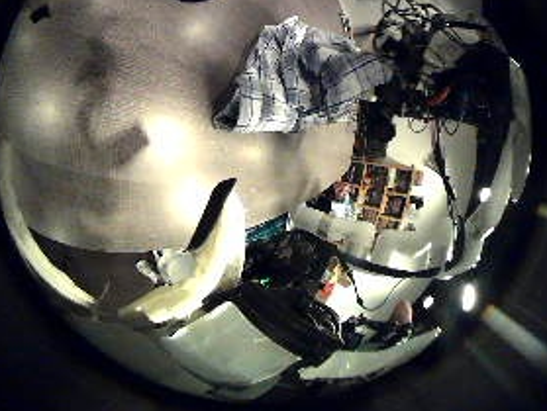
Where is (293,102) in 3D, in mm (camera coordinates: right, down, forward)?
(34, -154, 190)

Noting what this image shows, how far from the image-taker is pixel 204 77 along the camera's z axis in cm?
11.5

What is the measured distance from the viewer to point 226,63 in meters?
0.122

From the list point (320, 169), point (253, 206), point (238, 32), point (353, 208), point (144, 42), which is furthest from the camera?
point (353, 208)

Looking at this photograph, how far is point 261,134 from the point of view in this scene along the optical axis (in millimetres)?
229

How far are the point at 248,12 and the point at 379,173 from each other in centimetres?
267.5

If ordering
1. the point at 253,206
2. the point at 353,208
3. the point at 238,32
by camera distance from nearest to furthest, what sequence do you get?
the point at 238,32
the point at 253,206
the point at 353,208

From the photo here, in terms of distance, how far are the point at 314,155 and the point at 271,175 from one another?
0.203m

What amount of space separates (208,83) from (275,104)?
0.094m

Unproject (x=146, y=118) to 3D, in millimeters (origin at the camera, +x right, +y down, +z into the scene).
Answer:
(-129, -71, 98)

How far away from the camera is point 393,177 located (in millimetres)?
1909

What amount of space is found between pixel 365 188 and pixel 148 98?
2.590m

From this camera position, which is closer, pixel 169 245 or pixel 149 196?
pixel 149 196

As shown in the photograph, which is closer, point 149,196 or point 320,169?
point 149,196

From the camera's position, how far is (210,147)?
17.1cm

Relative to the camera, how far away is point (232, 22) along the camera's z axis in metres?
0.087

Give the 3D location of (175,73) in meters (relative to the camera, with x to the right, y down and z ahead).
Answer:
(-0.106, -0.126, 0.090)

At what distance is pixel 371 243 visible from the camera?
482 millimetres

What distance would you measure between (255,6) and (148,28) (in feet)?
0.632

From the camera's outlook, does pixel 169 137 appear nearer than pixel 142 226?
Yes

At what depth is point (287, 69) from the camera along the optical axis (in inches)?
6.36

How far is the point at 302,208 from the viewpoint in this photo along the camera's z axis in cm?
61.9

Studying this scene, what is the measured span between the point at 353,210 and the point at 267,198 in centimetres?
181.8
